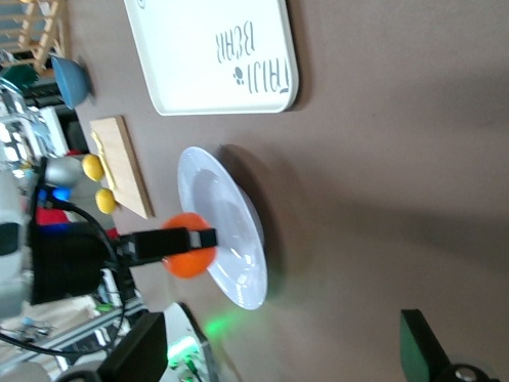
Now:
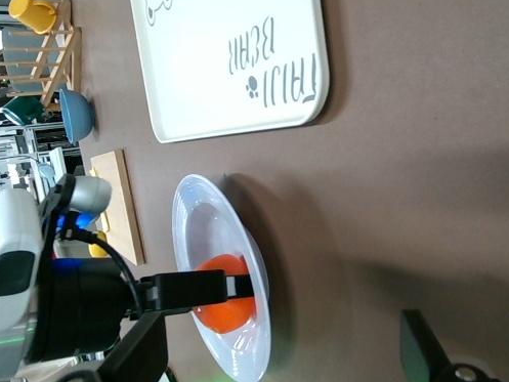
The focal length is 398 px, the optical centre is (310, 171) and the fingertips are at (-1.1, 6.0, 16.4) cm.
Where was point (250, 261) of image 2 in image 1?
[245, 215]
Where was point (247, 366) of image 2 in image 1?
[250, 295]
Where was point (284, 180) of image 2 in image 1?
[270, 152]
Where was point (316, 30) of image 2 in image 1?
[286, 40]
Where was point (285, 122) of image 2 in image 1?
[266, 109]
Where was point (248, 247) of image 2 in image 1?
[243, 204]
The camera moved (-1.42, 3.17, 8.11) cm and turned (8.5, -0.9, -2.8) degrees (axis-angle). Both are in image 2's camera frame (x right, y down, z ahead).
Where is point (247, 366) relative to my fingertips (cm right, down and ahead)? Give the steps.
In image 1: (250, 295)
Lens distortion: small
With the camera's turn undone = (250, 295) rotated by (-8.5, 0.9, 2.8) degrees = (245, 360)
Parallax in y = 360 - 366 = -6 px, too small to triangulate
Estimated depth ≈ 38.7 cm
Right of the camera ≈ -6.2 cm
Down from the camera ≈ 19.1 cm
From the fingertips = (right, down, depth) - fingertips = (-6.2, 19.1, 38.7) - (-1.1, 6.0, 16.4) = (-5.1, 13.1, 22.3) cm
Would the fingertips close on that exact spot? no
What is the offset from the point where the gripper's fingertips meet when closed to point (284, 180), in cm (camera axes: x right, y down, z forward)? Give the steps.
In image 1: (270, 152)
Lens distortion: small
With the camera's turn undone = (270, 152) rotated by (-8.5, 0.9, 2.8) degrees = (276, 209)
Parallax in y = 209 - 180 = 29 px
Pixels from centre = 209 - 171 = 38 px
Depth = (focal length × move down - pixels from centre × move ahead) / parallax = (398 × 3.17 - 38 × 8.11) / 29 = (1261.66 - 308.18) / 29 = 953.48 / 29 = 32.9 cm
Right of the camera = (x - centre x) × depth / focal length = (284 - 310) × 32.9 / 398 = -2.1 cm
Down from the camera = (y - centre y) × depth / focal length = (180 - 171) × 32.9 / 398 = 0.7 cm
From the fingertips = (right, down, depth) - fingertips = (-2.1, 0.7, 32.9) - (-1.1, 6.0, 16.4) = (-1.0, -5.3, 16.5) cm
Would the fingertips close on that exact spot? no
